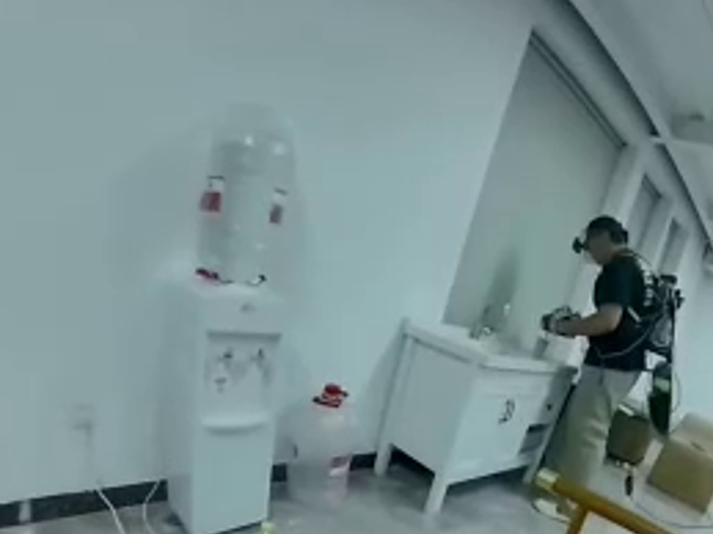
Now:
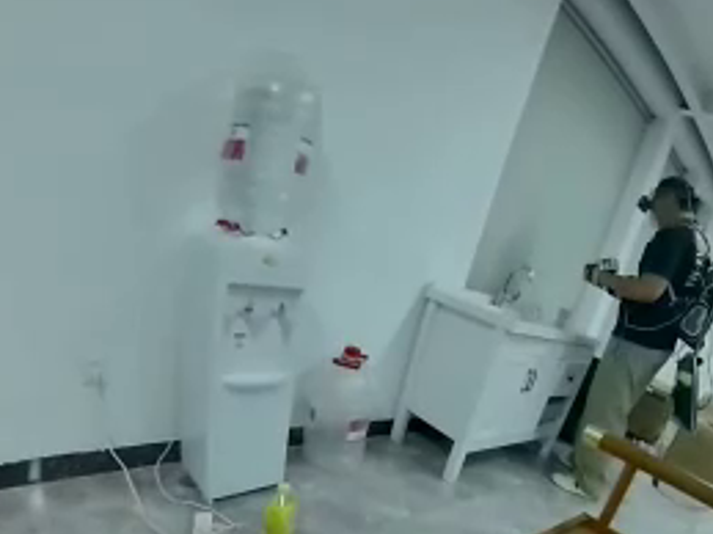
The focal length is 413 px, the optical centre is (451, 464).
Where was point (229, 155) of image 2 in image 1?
[207, 207]
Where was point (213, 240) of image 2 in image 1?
[193, 289]
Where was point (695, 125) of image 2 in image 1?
[666, 151]
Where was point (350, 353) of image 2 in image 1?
[331, 391]
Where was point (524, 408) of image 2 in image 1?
[503, 439]
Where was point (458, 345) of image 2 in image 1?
[436, 380]
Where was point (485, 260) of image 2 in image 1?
[462, 294]
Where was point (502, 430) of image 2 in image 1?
[482, 461]
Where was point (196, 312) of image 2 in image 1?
[179, 358]
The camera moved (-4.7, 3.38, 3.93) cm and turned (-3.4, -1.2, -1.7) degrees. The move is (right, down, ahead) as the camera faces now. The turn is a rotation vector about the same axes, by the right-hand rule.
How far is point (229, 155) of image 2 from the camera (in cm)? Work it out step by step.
Match in image 1: (207, 207)
Lens distortion: too large to triangulate
Depth by eye ≈ 89.7 cm
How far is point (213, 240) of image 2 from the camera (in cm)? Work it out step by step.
Match in image 1: (193, 289)
Lens distortion: too large to triangulate
Depth by eye ≈ 96.8 cm
